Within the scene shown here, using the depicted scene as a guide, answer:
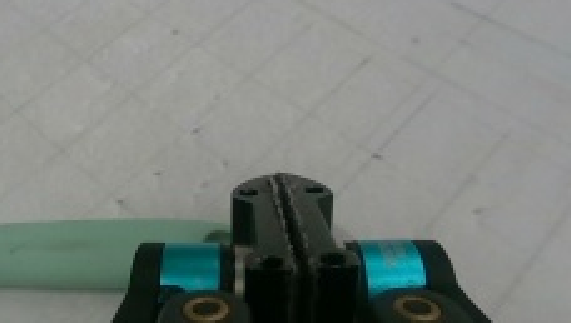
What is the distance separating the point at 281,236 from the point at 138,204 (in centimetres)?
5.2

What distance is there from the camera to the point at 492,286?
11.2 cm

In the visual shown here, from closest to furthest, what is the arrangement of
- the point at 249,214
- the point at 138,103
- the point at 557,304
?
the point at 249,214 < the point at 557,304 < the point at 138,103

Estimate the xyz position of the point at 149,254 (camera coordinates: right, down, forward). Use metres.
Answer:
(-0.021, 0.014, 0.081)

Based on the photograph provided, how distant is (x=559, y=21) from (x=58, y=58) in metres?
0.136

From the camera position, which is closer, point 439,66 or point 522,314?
point 522,314

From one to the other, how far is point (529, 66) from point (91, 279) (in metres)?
0.119

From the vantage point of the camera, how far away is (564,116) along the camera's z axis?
138mm

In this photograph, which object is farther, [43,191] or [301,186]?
[43,191]

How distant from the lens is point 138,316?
0.072m

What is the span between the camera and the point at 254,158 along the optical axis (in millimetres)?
129

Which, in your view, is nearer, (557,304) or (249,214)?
(249,214)

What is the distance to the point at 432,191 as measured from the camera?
12.5 cm

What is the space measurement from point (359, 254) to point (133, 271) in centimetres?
3.4

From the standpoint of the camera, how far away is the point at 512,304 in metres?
0.110

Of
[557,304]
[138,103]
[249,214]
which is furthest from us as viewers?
[138,103]

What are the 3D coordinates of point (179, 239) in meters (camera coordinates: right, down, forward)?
(-0.020, 0.014, 0.099)

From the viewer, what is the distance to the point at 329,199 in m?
0.093

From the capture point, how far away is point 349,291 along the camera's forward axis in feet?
0.244

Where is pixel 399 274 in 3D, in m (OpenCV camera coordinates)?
(0.016, 0.016, 0.080)

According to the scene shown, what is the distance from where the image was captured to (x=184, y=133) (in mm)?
133

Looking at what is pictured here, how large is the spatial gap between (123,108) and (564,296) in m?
0.107

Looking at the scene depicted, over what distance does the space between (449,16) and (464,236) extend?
0.068 meters
